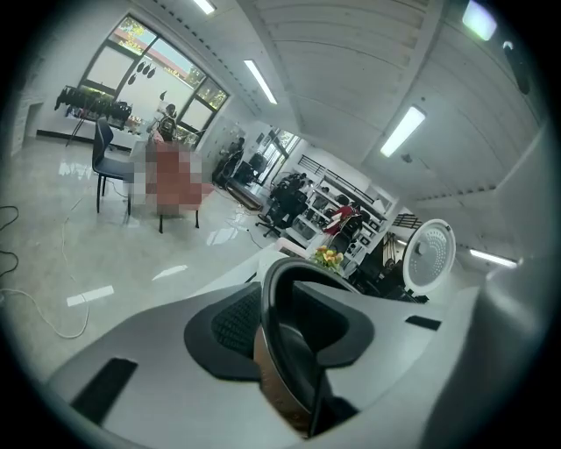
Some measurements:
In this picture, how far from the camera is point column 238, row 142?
The depth is 355.7 cm.
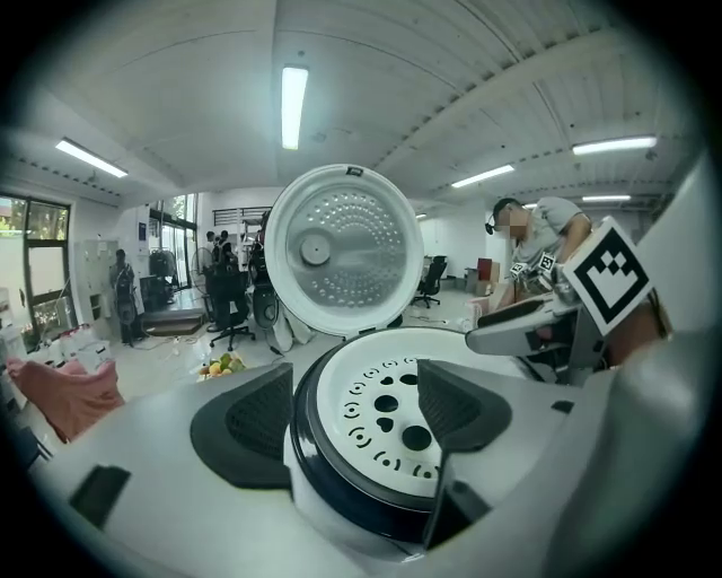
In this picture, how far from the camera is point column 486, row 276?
The depth is 408.9 cm.
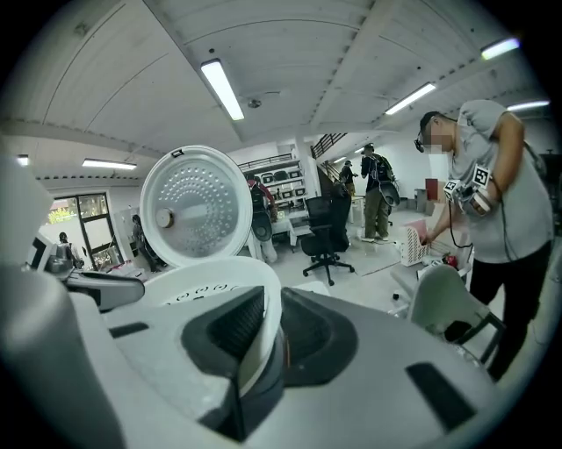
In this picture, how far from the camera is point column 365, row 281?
The depth is 133.6 cm.
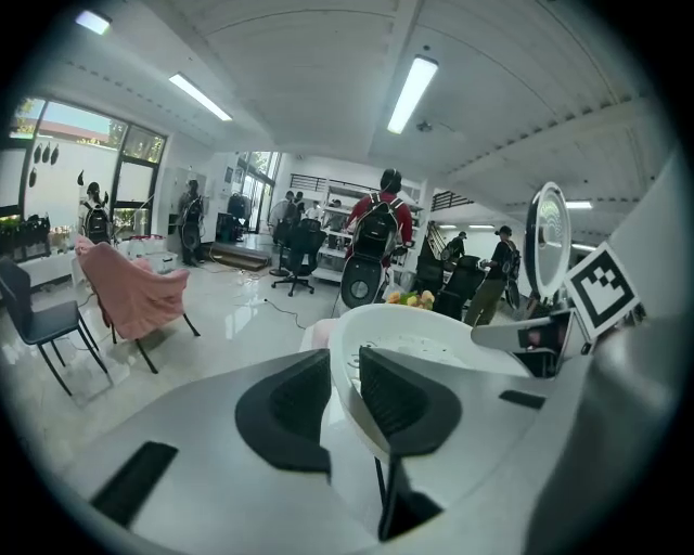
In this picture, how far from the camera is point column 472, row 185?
The depth is 296.5 cm.
